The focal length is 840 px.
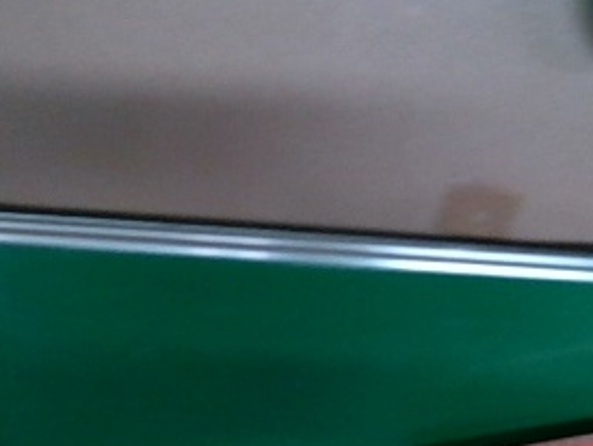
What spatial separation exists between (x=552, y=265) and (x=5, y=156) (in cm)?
20.1

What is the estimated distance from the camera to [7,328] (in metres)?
0.258

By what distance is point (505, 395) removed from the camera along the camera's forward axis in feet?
0.864

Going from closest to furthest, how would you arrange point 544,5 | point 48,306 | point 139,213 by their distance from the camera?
1. point 48,306
2. point 544,5
3. point 139,213

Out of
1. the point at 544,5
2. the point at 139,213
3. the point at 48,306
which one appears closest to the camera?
the point at 48,306

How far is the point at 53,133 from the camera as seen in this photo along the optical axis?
315mm

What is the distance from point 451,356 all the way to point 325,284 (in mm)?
46

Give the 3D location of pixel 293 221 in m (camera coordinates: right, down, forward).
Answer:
(-0.001, 0.000, 0.322)

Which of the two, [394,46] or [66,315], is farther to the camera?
[394,46]

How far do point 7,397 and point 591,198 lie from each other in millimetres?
220

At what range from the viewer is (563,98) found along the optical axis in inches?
12.10

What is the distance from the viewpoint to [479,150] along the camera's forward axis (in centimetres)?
31.3

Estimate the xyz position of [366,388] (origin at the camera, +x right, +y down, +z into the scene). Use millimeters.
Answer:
(22, 53, 263)

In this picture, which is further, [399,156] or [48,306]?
[399,156]

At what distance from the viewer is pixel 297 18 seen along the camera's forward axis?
0.992ft

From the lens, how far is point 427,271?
0.253m

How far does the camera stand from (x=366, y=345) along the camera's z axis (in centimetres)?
25.9

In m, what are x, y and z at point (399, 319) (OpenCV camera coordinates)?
(0.032, 0.030, 0.257)

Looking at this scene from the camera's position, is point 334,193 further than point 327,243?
Yes

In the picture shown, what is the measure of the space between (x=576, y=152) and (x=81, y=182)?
187 mm

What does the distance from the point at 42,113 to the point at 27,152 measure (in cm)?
1.6

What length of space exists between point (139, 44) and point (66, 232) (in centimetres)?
8.3

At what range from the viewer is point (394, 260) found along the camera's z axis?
25.4 cm
